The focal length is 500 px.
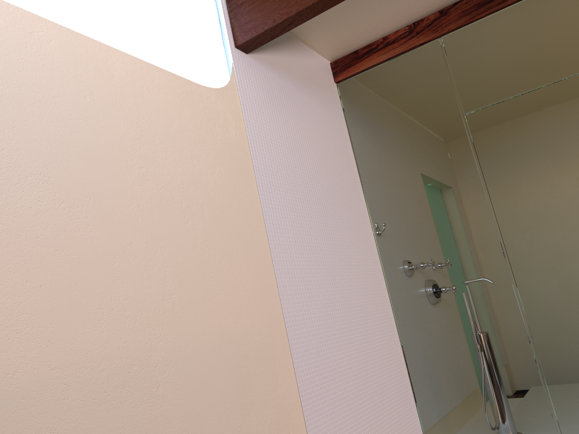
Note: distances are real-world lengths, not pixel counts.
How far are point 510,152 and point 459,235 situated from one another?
489mm

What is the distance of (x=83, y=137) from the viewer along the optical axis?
1430mm

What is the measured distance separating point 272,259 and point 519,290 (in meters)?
1.31

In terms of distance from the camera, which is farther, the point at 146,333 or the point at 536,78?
the point at 536,78

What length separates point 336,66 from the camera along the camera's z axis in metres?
3.15

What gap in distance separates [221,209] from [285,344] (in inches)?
22.7

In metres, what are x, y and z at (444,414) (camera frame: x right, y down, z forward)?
(0.83, 0.95, 2.68)

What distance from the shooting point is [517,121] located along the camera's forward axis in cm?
255

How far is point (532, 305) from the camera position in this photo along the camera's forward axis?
96.5 inches

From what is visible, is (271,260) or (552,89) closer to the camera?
(271,260)

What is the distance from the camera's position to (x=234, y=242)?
1.85 meters

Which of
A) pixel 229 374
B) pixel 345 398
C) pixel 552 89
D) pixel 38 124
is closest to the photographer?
pixel 38 124

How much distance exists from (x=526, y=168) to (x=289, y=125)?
1.20 meters

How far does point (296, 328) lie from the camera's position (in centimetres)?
202

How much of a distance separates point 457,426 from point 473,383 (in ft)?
0.82

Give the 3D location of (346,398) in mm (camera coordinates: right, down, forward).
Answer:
(252, 708, 2199)

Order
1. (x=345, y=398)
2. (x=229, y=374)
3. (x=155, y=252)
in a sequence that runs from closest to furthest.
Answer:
(x=155, y=252) → (x=229, y=374) → (x=345, y=398)

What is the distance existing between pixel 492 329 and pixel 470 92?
125cm

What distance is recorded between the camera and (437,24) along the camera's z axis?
9.25 ft

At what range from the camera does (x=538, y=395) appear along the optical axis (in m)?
2.43

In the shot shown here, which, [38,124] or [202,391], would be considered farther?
[202,391]

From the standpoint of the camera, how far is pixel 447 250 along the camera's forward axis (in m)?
2.69

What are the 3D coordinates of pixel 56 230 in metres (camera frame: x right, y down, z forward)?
(-0.59, -0.02, 1.27)
